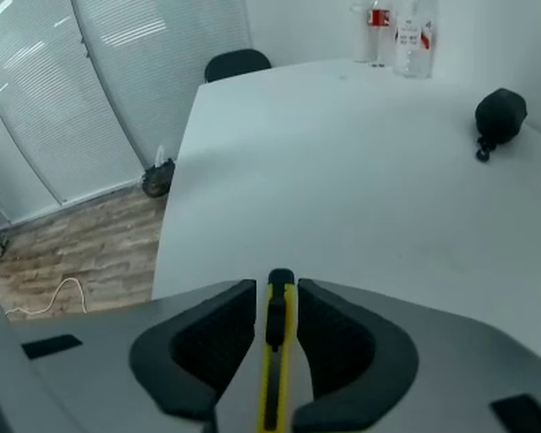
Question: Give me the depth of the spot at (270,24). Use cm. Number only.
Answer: 100.6

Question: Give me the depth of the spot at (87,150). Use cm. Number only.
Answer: 131.8

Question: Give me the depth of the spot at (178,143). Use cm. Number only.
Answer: 152.6

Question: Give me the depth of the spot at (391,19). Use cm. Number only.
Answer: 35.0

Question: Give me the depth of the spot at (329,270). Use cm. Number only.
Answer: 14.3

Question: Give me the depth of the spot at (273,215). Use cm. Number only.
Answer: 18.2

